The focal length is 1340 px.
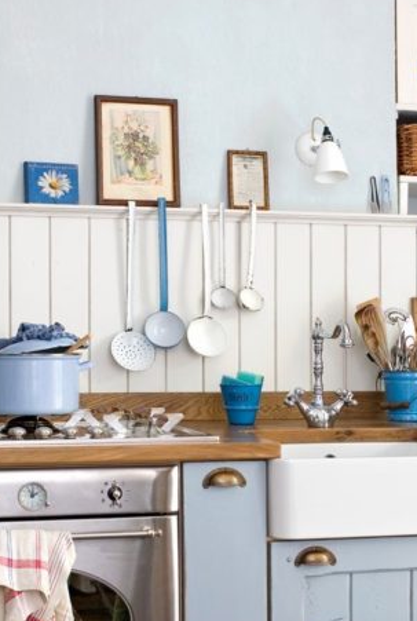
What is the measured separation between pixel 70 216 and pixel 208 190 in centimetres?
36

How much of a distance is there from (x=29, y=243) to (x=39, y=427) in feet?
2.14

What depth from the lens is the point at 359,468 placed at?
275 centimetres

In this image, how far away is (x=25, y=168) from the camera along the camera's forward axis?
11.0 feet

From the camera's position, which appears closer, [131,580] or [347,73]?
[131,580]

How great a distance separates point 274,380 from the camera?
348 centimetres

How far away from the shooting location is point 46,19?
337 cm

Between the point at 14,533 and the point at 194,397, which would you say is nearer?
the point at 14,533

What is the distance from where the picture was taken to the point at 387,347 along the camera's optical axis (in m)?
3.48

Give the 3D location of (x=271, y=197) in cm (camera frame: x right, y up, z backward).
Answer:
(16, 29, -350)

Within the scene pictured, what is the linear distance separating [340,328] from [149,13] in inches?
36.4

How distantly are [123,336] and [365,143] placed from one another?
2.70ft

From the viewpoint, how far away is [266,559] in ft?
9.02

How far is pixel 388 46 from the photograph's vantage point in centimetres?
356

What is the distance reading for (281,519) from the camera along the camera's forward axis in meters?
2.74

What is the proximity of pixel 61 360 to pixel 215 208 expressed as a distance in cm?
73

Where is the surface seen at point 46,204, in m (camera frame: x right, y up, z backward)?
(-0.39, 0.26, -3.32)

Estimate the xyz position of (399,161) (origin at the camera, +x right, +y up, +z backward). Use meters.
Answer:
(0.52, 0.40, -3.62)

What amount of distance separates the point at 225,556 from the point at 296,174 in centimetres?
118

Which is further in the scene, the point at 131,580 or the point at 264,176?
the point at 264,176

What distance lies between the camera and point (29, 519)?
8.65 feet
